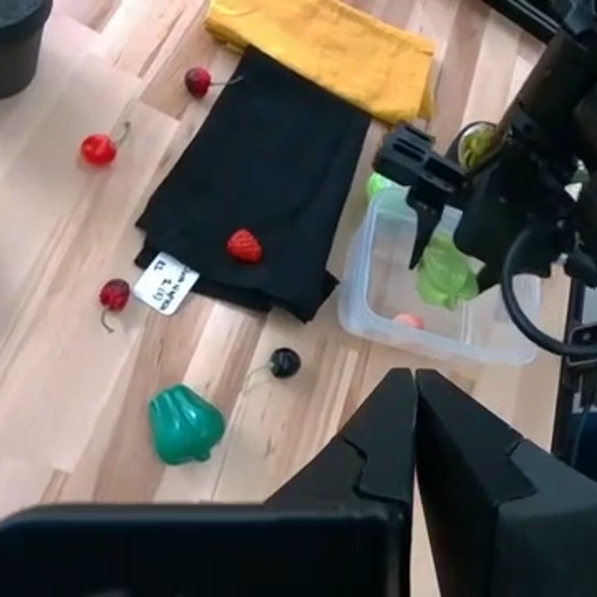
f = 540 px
Q1. If I'm setting the black cloth at <261, 174> down, will it need more room than the white tag at <168, 279>?
A1. yes

Q2. Could a hand that only just wraps around the black cloth at <261, 174> manage to wrap around the white tag at <168, 279>?
A2. yes

